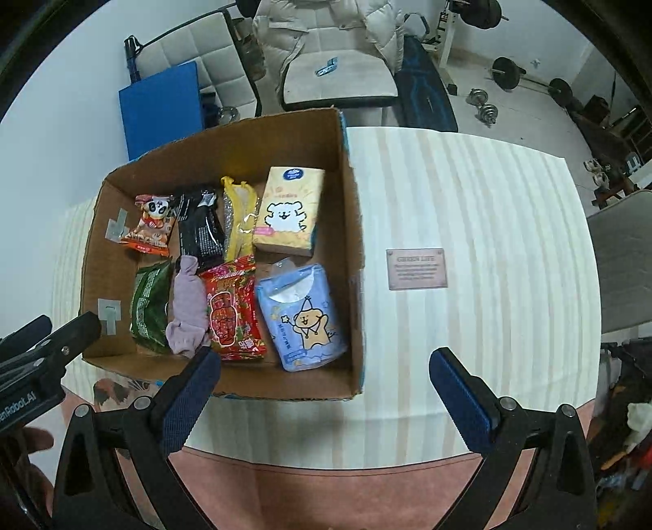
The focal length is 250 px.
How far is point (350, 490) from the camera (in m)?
0.230
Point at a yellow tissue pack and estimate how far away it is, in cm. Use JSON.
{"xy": [288, 210], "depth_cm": 24.0}
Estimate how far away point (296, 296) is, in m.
0.236
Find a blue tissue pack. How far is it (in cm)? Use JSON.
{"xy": [295, 301], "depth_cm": 23.6}
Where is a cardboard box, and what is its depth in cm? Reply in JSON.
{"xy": [243, 149], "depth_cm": 24.4}
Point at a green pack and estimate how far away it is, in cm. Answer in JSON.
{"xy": [148, 324], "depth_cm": 24.3}
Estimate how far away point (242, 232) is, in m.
0.255
